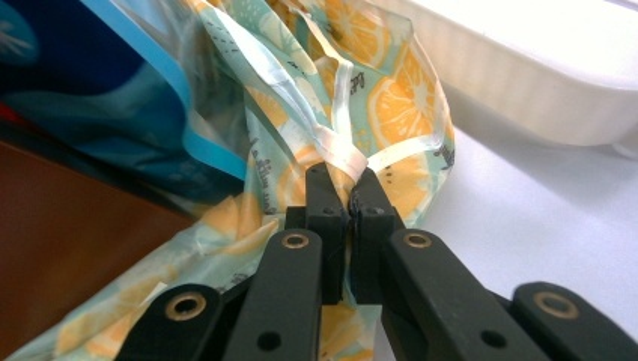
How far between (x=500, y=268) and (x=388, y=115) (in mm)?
63

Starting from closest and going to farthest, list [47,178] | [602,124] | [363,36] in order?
[47,178]
[602,124]
[363,36]

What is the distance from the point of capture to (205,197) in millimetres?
128

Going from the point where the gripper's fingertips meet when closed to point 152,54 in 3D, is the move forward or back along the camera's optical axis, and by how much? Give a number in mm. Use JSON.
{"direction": "back", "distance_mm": 36}

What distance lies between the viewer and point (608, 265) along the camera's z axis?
9.9cm

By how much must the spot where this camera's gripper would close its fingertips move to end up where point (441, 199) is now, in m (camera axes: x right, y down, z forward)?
(0.037, 0.000, 0.009)

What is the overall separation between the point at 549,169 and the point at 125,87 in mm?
136

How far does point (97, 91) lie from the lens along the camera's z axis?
7.8 centimetres

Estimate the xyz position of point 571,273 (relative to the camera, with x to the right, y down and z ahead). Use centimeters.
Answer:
(7.9, 2.9, 10.1)

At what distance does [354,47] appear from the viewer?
0.433 feet

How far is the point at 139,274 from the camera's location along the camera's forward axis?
0.093 meters

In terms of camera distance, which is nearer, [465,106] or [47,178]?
[47,178]

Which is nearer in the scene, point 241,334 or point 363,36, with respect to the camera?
point 241,334

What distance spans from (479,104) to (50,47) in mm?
137

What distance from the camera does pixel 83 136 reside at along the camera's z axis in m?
0.093

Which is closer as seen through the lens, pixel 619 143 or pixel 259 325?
pixel 259 325

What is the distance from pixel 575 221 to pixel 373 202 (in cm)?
7.5

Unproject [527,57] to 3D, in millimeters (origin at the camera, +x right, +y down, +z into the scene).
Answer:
(61, -36, 94)

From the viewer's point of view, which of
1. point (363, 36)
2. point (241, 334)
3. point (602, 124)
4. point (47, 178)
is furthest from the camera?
point (363, 36)

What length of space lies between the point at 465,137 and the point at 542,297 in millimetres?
84

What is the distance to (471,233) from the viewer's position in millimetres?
114

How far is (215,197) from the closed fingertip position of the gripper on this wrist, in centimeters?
5.2

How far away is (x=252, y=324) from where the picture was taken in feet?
0.161

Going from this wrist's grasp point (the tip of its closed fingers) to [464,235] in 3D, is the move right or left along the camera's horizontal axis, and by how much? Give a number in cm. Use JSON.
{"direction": "right", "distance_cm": 4.2}

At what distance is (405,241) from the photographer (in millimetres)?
69

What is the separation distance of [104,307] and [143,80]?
72 mm

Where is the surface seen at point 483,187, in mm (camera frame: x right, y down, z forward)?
(61, 2, 119)
